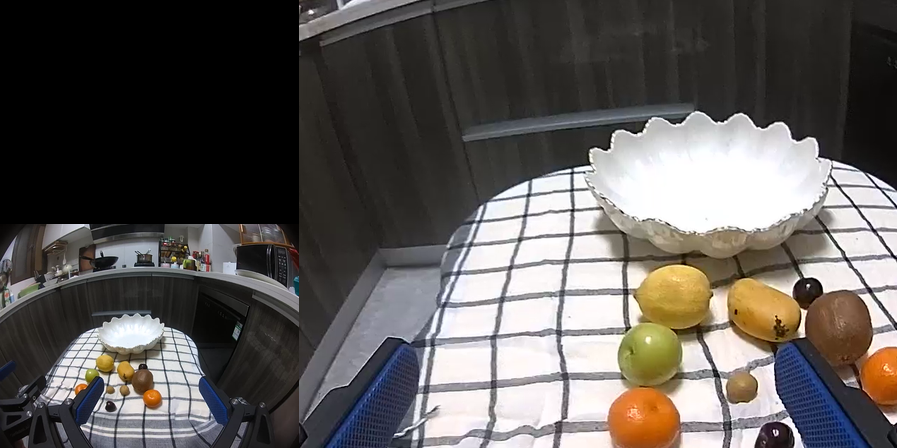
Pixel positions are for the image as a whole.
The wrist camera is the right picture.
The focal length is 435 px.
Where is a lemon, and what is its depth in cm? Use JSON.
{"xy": [674, 296], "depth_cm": 33.8}
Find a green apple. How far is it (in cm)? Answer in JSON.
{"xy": [649, 354], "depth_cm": 29.5}
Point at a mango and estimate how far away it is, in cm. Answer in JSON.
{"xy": [763, 308], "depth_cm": 32.4}
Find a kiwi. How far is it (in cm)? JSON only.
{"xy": [839, 328], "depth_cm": 28.1}
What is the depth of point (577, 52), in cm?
94.8
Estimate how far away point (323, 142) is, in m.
0.98
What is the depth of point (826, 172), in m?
0.42
